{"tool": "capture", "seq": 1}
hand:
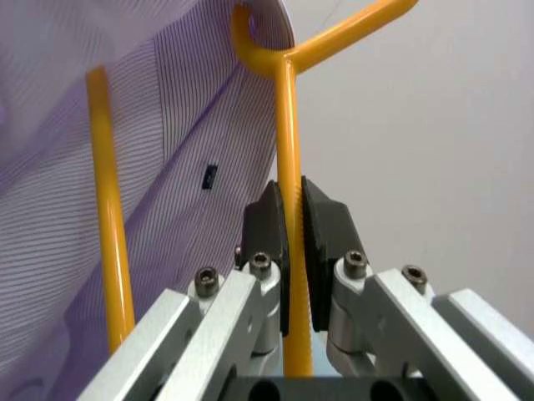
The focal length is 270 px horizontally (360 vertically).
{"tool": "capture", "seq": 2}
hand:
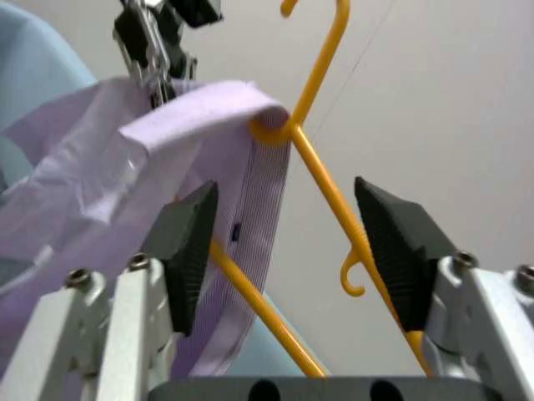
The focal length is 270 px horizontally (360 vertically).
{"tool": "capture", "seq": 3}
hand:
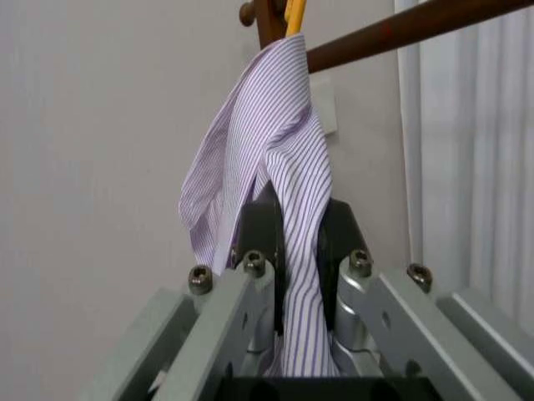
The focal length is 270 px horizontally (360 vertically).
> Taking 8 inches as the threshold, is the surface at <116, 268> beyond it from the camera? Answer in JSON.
{"estimate": true}
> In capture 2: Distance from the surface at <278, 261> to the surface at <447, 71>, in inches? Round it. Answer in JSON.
{"estimate_in": 21}
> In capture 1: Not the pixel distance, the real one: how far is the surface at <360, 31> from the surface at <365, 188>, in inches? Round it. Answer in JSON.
{"estimate_in": 17}
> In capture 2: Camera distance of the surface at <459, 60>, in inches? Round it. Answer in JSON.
{"estimate_in": 25}
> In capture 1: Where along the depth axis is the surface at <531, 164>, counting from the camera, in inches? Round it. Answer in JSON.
{"estimate_in": 21}
